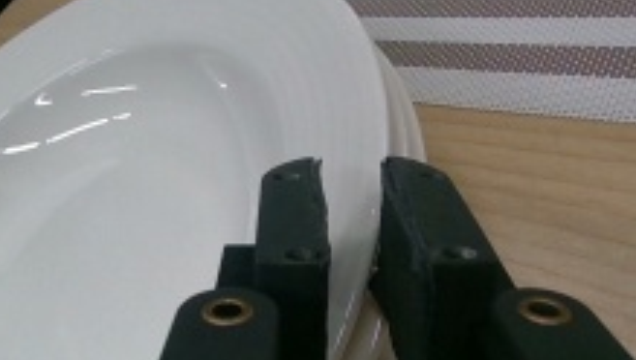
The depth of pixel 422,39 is 8.4 inches.
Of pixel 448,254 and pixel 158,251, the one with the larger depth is pixel 158,251.
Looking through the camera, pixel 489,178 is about 6.7 inches away.
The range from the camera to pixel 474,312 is 2.9 inches.
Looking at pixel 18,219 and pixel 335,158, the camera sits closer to pixel 335,158.
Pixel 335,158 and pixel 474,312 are 1.8 inches apart.
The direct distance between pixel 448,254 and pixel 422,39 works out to 5.9 inches.
